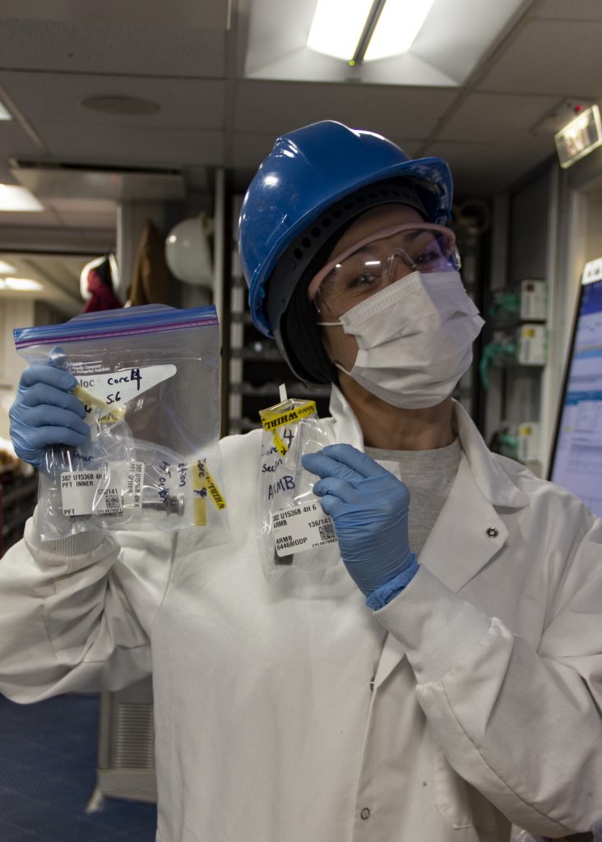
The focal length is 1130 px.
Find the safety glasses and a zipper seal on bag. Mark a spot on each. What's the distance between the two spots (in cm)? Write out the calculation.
Safety glasses: pixel (383, 265), depth ≈ 110.5 cm
Zipper seal on bag: pixel (116, 324), depth ≈ 101.4 cm
Difference across the image ≈ 25.5 cm
Depth difference = 110.5 - 101.4 = 9.1 cm
Distance = √(difference across the image² + depth difference²) = √(25.5² + 9.1²) = 27.1 cm
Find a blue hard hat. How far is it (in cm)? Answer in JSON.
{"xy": [314, 198], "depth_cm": 108.1}
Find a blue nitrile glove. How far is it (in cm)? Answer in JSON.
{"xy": [364, 515], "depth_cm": 93.5}
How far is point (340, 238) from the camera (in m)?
1.110
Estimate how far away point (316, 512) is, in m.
0.978
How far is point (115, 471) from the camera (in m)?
1.003
